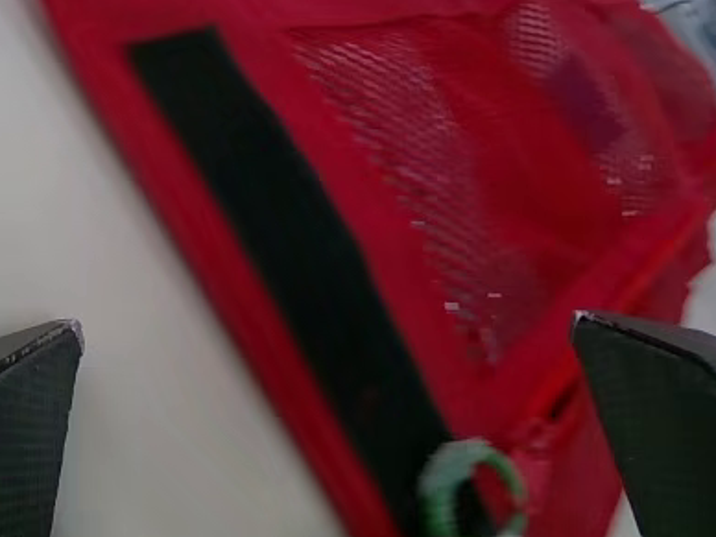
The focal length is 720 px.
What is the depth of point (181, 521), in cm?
10.1
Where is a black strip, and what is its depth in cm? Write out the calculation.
Location: (294, 237)
Opposite edges: (176, 35), (423, 465)
Size in the image = √((423 − 176)² + (465 − 35)²) = 496 px
Real size ≈ 8.5 cm
Depth = focal length × real size ÷ size in the image = 720 × 8.5 ÷ 496 = 12.3 cm
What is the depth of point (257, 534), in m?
0.11
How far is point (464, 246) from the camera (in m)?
0.16
